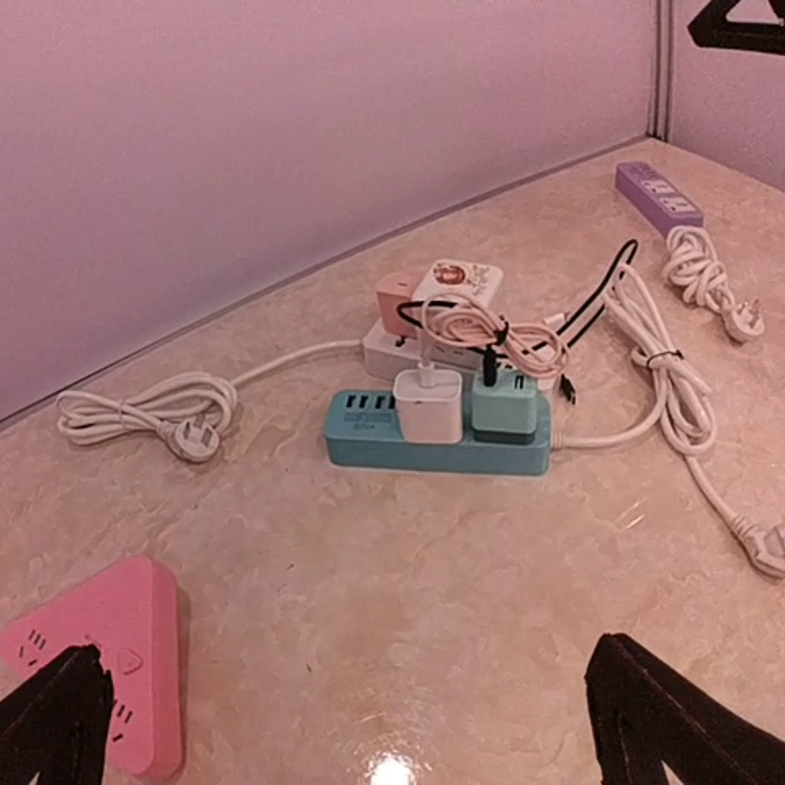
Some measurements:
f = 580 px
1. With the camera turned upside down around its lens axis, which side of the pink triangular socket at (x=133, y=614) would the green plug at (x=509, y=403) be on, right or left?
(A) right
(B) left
B
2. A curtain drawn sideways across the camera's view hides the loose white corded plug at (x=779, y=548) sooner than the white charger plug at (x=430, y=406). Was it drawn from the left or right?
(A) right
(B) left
A
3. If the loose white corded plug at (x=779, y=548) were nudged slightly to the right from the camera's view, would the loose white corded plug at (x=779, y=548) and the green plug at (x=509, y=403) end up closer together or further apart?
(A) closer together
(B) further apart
B
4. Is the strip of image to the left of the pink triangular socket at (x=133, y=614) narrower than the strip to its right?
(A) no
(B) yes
B
